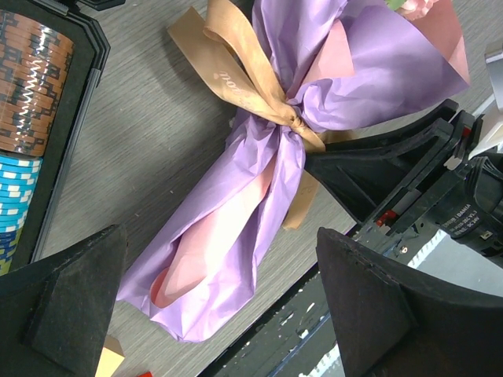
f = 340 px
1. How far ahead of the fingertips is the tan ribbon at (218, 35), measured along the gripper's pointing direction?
0.134 m from the fingertips.
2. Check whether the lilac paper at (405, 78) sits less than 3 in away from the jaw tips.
no
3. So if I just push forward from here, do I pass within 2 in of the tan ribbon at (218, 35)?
yes
